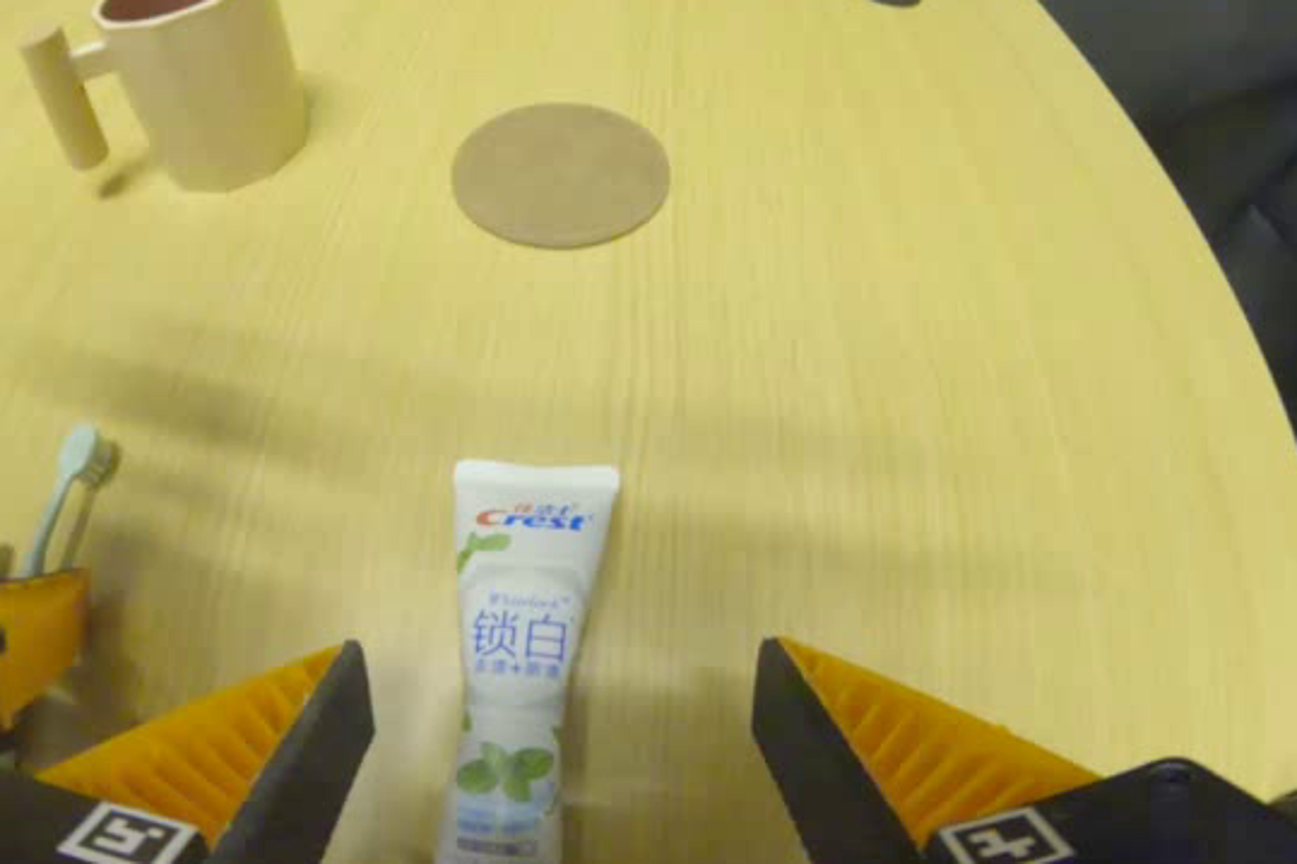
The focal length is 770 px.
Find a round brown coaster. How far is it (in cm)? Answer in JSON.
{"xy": [557, 164], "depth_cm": 32.2}
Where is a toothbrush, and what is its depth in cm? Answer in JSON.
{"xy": [85, 453], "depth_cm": 22.3}
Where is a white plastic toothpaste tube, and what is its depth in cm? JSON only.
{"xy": [535, 513], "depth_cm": 19.8}
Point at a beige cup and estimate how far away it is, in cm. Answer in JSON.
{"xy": [193, 44], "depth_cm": 25.1}
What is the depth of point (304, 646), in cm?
19.7
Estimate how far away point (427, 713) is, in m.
0.186
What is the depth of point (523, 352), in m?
0.263
